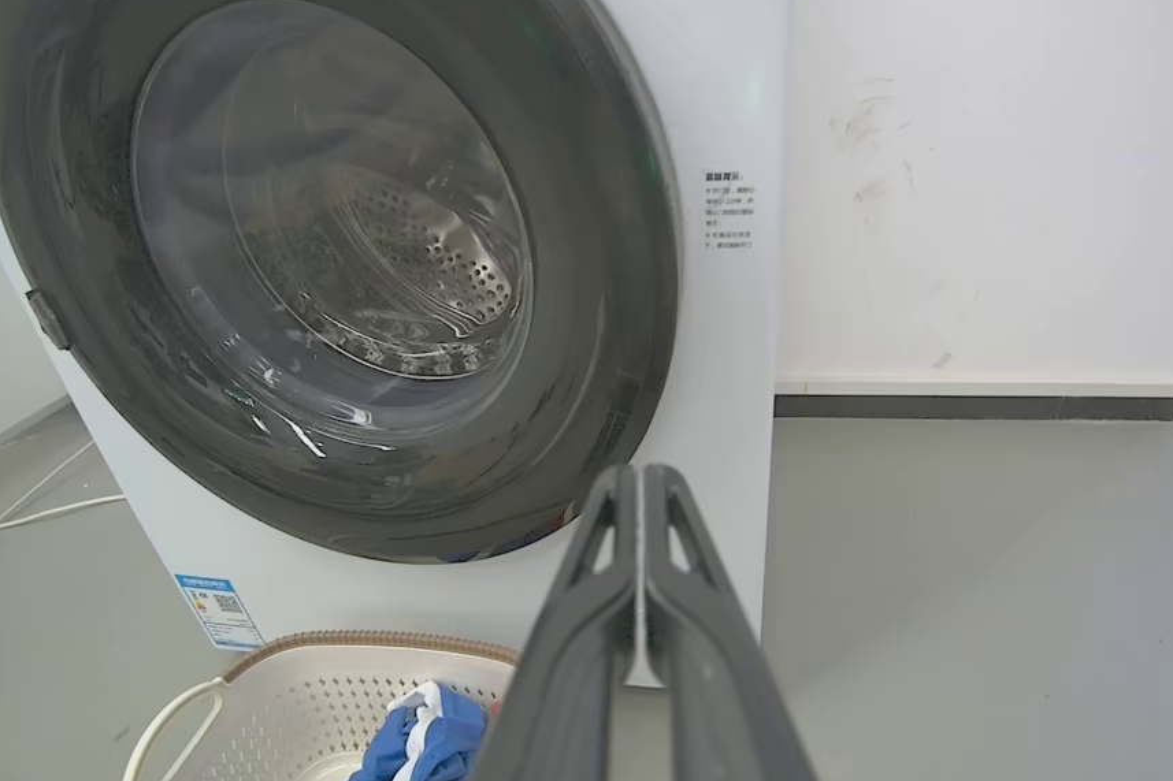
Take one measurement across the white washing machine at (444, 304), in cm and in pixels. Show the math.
Physical size ≈ 54.5 cm
Endpoints: (23, 304), (775, 304)
Size in pixels = 775 − 23 = 752 px
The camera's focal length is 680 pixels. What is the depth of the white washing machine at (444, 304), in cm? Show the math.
Distance from the camera = focal length × physical size / size in pixels = 680 × 54.5 / 752 = 49.3 cm
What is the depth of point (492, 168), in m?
0.438
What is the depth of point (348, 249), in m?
0.523
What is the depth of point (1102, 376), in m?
1.047
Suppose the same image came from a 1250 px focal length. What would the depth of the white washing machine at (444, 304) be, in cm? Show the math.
Distance from the camera = focal length × physical size / size in pixels = 1250 × 54.5 / 752 = 90.6 cm
